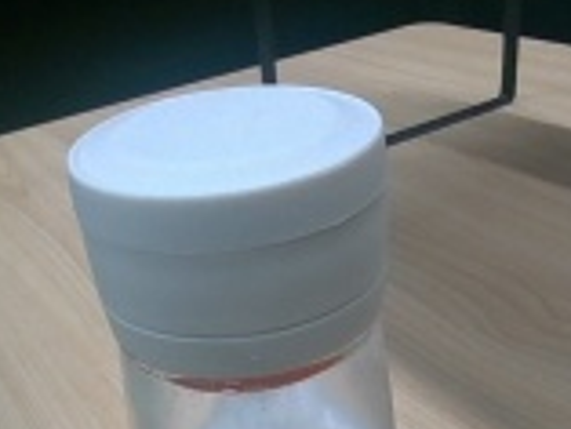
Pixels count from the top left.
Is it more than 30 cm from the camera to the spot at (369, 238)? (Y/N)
N

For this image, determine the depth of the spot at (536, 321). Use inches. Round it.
around 13 in

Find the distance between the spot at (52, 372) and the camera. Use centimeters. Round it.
around 32 cm

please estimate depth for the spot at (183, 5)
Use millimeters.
around 1373 mm

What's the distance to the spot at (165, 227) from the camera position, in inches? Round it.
around 5 in

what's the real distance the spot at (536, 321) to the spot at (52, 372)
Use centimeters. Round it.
around 20 cm

